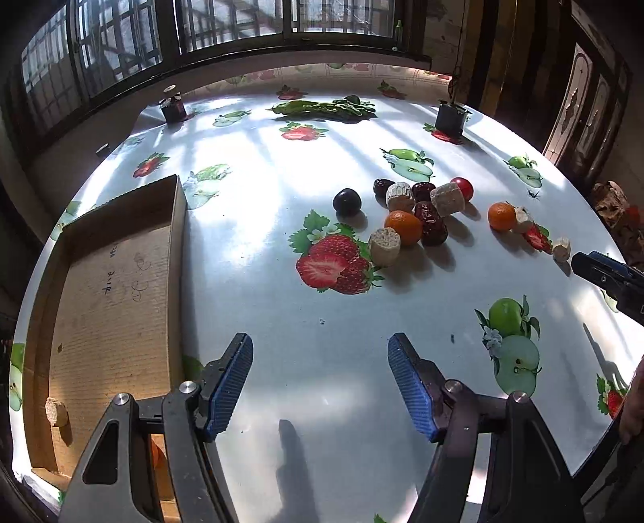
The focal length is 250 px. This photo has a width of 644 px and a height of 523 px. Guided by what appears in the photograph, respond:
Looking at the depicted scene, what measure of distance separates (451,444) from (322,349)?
0.385 ft

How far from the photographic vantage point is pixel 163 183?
0.218 m

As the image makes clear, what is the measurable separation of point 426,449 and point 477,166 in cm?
38.5

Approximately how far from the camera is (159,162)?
0.322 meters

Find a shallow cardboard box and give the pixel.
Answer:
(117, 298)

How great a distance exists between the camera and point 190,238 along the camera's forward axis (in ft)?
0.711

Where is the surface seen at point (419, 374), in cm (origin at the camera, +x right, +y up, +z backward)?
(3.6, -3.7, -7.9)

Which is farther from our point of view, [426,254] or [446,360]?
[426,254]

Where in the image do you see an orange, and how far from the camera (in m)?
(403, 227), 0.189 m

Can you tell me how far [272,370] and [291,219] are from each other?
0.453 feet

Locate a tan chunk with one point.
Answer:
[56,410]

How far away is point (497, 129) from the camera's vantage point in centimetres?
38.3

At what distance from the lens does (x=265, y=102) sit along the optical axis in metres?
0.468

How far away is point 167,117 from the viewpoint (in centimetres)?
44.1

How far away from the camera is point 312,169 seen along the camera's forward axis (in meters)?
0.278

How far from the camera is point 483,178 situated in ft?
0.953

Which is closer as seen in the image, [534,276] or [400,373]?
[400,373]

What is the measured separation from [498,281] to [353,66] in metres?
0.620

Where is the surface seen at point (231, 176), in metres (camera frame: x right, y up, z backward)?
(-0.110, 0.116, -0.275)

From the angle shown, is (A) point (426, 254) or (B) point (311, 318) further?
(A) point (426, 254)
